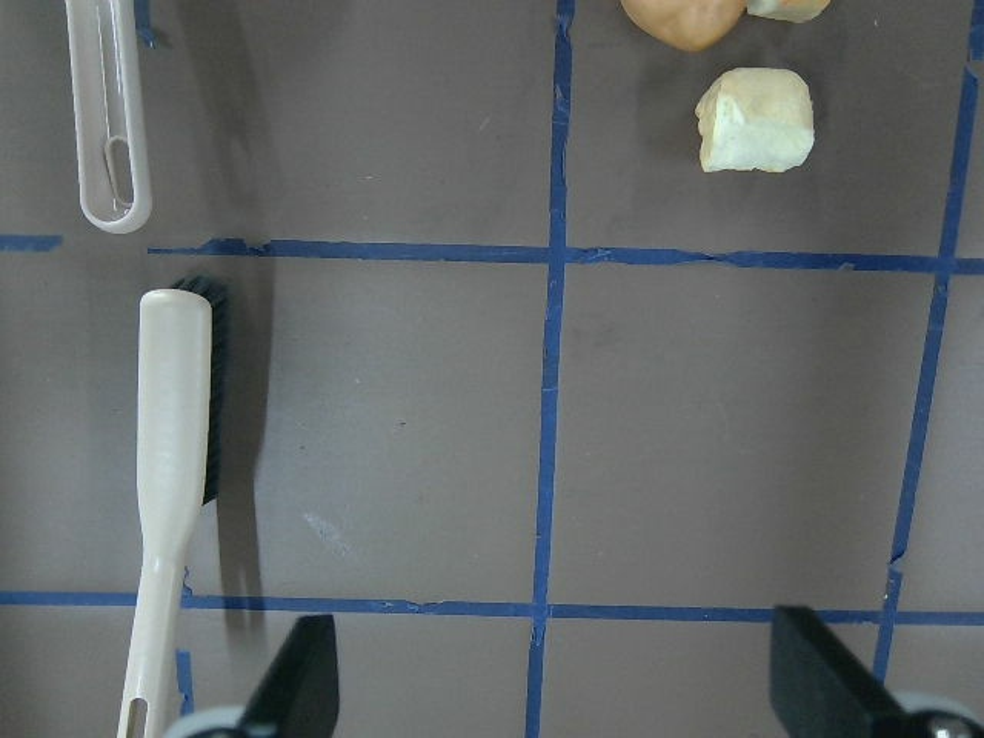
How wide is the pale yellow chunk near column 757, row 111 from the gripper's point of view? Answer: about 5.8 cm
